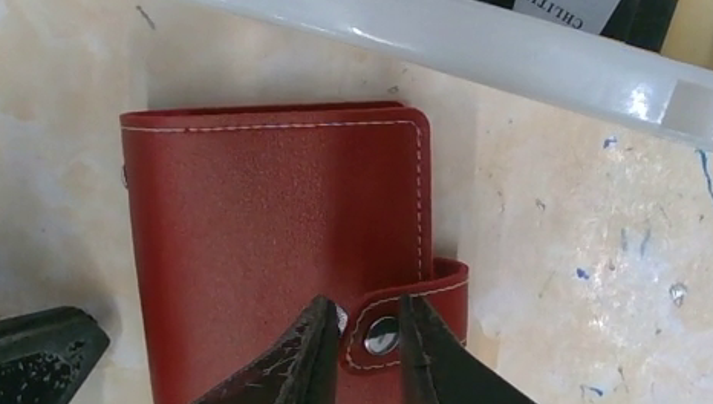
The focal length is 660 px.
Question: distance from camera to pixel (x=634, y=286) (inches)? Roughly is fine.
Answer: Around 7 inches

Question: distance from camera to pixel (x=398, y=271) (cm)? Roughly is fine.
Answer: Around 16 centimeters

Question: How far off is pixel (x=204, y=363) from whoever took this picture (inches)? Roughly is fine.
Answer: Around 7 inches

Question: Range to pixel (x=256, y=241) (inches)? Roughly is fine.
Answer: Around 6 inches

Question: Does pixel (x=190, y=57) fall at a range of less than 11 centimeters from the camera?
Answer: Nope

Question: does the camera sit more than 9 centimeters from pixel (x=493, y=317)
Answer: Yep

